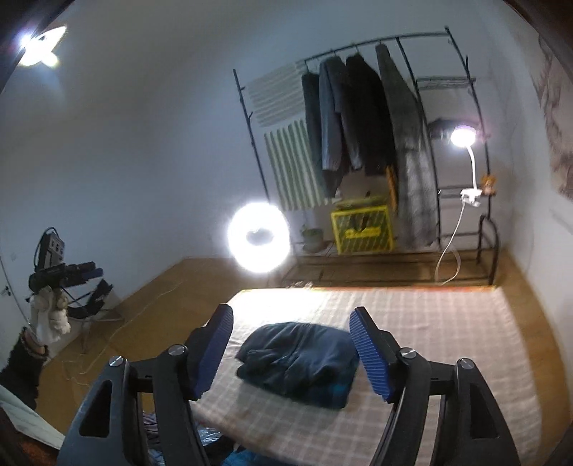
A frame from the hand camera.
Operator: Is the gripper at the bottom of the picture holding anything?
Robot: No, its jaws are open and not holding anything.
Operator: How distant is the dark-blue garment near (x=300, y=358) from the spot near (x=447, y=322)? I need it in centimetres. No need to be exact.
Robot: 46
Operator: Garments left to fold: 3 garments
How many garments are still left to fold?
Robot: 3 garments
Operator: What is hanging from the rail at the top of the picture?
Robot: Several pieces of clothing and a striped cloth are hanging from the rail.
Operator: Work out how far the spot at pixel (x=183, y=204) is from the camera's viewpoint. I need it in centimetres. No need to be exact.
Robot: 241
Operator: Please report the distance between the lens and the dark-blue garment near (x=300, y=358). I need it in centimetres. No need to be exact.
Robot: 49
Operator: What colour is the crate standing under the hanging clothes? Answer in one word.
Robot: Yellow
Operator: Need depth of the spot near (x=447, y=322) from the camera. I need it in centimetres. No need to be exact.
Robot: 52
